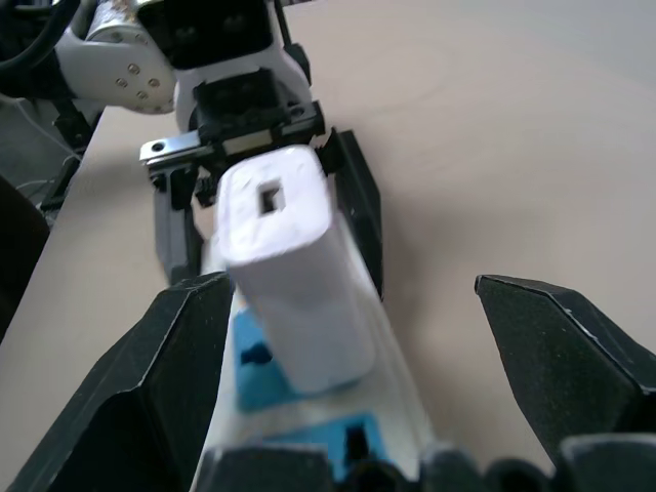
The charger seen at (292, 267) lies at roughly 3.7 inches from the camera.
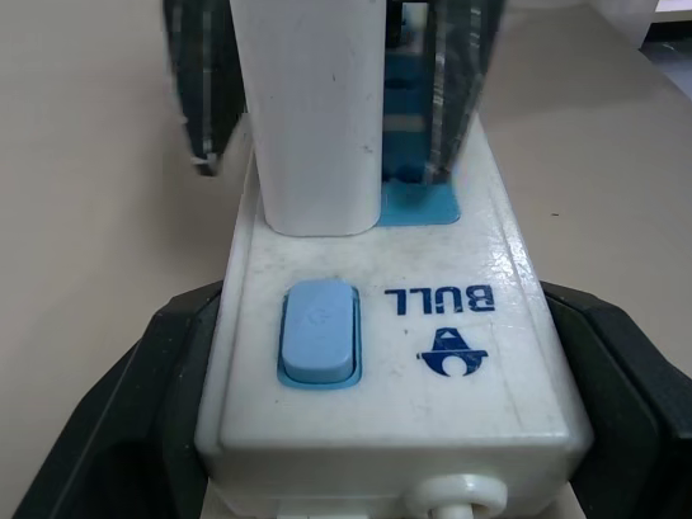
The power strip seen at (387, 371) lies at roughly 3.0 inches from the camera.
